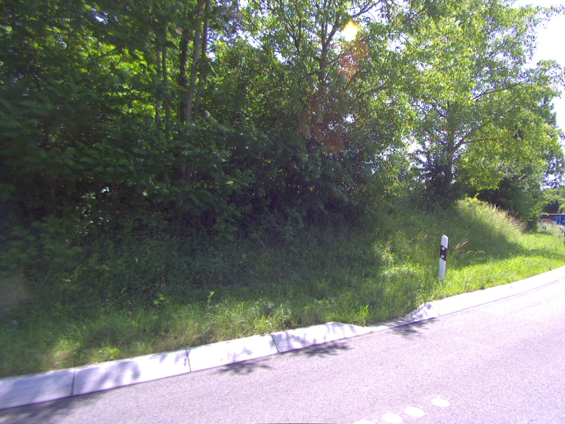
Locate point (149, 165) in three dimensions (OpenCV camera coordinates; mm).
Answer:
(-2583, -869, 6915)

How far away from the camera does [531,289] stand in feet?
24.0

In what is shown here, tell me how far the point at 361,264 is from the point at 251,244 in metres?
2.94

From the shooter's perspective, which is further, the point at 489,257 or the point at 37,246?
the point at 489,257

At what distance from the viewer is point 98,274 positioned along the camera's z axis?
21.6 feet

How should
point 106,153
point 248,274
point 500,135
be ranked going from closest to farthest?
1. point 106,153
2. point 248,274
3. point 500,135

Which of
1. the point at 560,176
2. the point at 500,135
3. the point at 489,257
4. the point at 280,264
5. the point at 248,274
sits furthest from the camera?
the point at 560,176

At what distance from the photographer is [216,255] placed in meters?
7.78

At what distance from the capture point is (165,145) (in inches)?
270

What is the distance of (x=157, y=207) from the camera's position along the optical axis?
781 centimetres

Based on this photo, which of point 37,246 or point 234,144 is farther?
point 234,144

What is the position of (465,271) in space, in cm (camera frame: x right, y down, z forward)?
(374, 118, 692)

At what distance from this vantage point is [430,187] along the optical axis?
630 inches

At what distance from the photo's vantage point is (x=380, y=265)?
906cm

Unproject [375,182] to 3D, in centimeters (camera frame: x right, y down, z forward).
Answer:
(285, -87, 1048)

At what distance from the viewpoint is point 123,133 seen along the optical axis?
6595 millimetres

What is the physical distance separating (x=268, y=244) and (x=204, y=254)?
6.07 feet

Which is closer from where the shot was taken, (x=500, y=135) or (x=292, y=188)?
(x=292, y=188)

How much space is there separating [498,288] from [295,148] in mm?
5338

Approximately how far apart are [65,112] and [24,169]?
1321 mm

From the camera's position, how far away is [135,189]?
670cm

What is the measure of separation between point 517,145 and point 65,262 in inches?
885

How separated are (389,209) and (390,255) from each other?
4.30 metres
